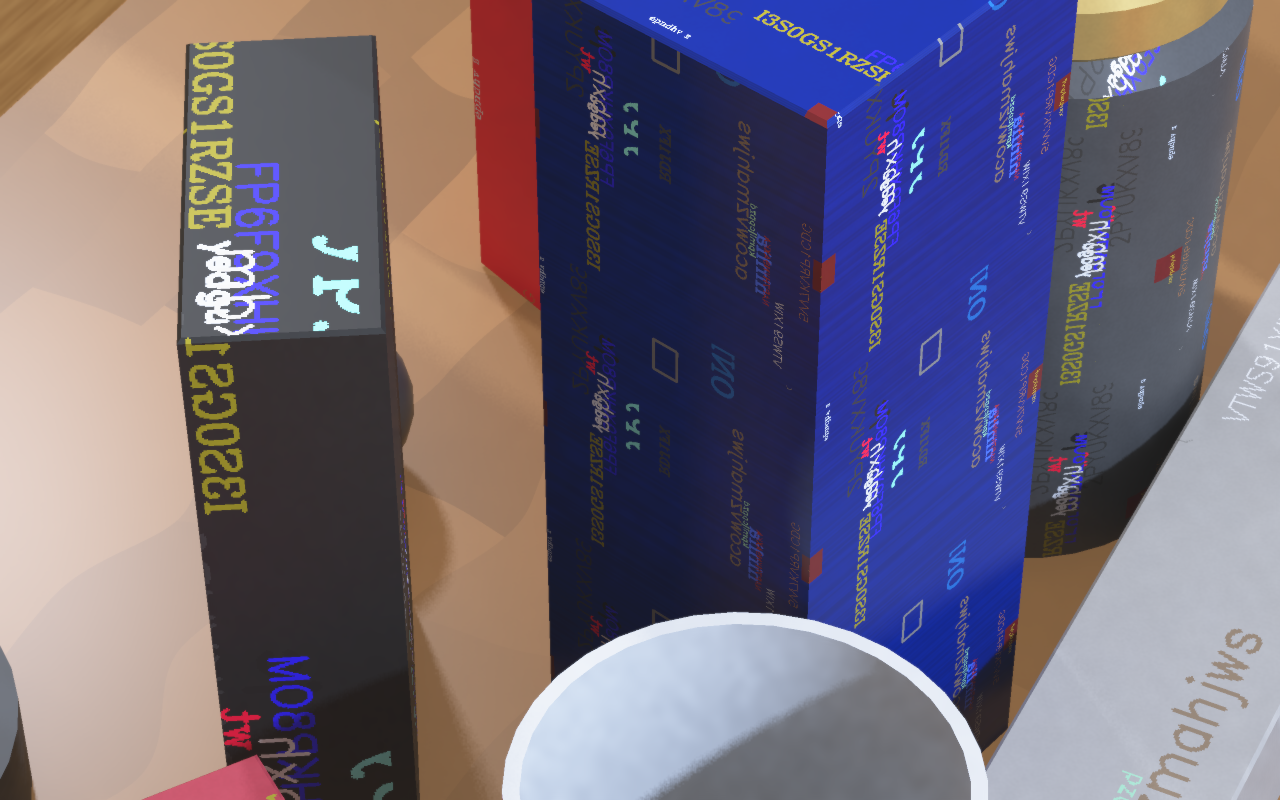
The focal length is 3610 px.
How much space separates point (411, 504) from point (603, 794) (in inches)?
6.01

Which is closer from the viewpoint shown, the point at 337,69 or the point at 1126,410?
the point at 337,69

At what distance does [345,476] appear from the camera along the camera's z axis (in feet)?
2.107

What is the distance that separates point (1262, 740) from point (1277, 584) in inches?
1.72

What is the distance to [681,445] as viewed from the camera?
0.658 m

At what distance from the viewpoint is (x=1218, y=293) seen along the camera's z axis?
2.831 feet

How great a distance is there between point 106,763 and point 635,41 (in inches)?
8.99

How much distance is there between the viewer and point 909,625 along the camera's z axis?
696 millimetres

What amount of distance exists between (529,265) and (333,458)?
0.219 meters

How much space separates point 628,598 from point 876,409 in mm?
79

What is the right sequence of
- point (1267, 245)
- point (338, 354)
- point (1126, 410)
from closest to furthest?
point (338, 354), point (1126, 410), point (1267, 245)

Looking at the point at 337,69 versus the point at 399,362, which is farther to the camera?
the point at 399,362

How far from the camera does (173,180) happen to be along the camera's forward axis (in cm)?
89.6

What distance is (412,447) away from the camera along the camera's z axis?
824 millimetres

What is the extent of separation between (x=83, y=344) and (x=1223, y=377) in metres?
0.266

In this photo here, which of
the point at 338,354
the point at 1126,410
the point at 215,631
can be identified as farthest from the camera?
the point at 1126,410

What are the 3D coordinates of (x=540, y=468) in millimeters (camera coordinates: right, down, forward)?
(-23, 16, 818)

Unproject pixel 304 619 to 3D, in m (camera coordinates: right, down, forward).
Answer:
(-0.062, 0.040, 0.666)

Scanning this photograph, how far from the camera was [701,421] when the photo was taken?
0.650 metres

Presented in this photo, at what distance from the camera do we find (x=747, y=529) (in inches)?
25.91

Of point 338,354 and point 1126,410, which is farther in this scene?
point 1126,410

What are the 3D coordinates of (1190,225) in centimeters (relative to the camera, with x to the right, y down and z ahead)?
(11.3, -3.6, 74.1)

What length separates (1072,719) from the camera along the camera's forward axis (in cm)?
71.0
